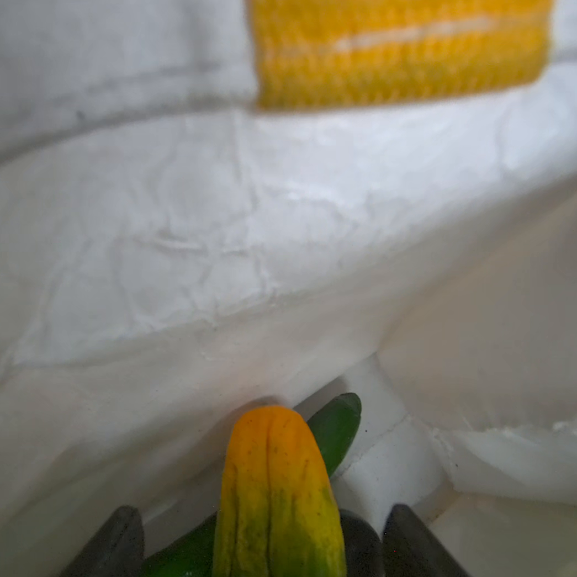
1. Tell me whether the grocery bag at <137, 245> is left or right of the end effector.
Left, judging by the image.
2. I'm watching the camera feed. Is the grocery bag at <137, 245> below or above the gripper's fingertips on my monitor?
In the camera image, the grocery bag at <137, 245> is above the gripper's fingertips.
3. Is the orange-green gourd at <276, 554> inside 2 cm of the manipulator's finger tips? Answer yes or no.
yes
